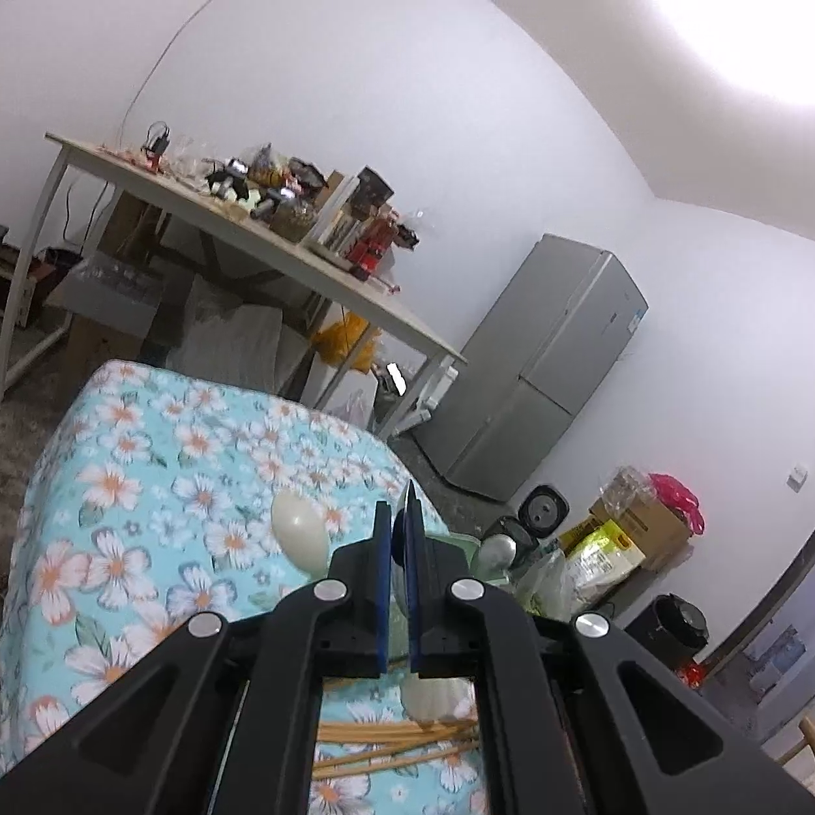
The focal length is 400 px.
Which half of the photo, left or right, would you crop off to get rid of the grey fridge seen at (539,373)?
Right.

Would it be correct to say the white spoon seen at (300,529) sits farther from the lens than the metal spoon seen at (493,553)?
No.

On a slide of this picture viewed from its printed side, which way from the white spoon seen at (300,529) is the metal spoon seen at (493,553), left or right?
Right.

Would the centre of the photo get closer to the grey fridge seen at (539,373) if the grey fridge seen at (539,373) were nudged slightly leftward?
Yes.

